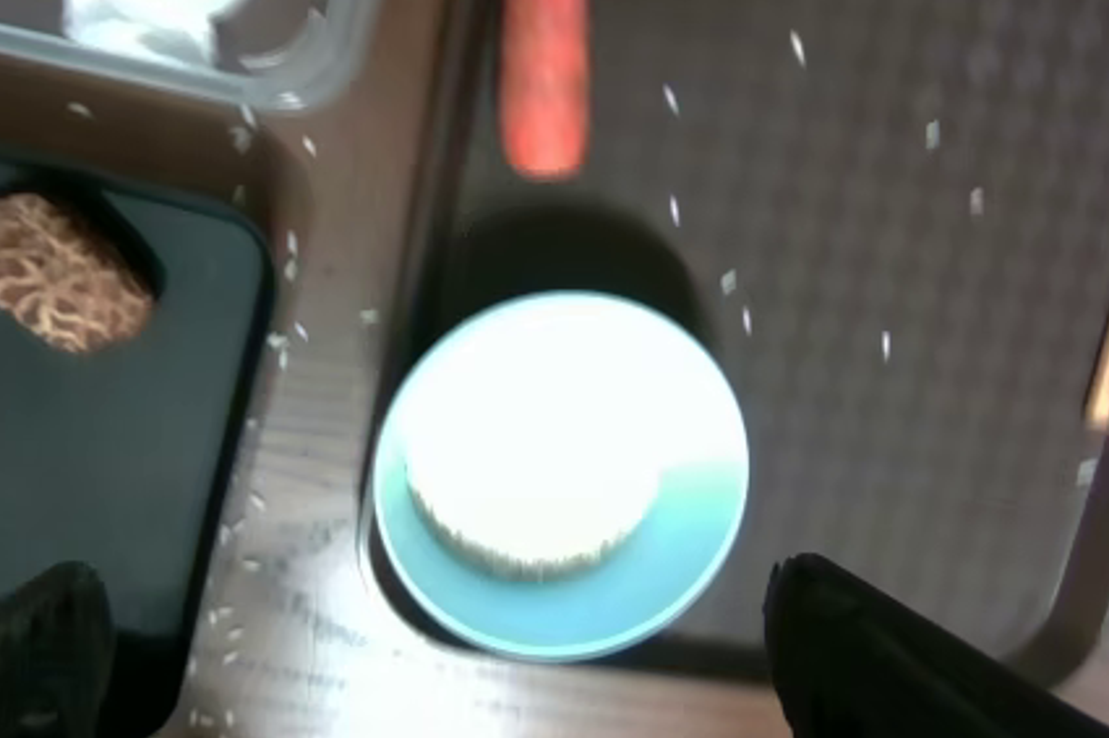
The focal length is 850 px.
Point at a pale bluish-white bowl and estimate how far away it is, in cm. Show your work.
Location: (551, 353)
Edges: (561, 293), (561, 661)
Apparent size = 661 - 293 = 368 px
True size ≈ 12.2 cm
Distance from the camera = focal length * true size / apparent size = 850 * 12.2 / 368 = 28.2 cm
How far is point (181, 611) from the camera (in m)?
0.313
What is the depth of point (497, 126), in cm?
29.4
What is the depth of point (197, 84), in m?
0.287
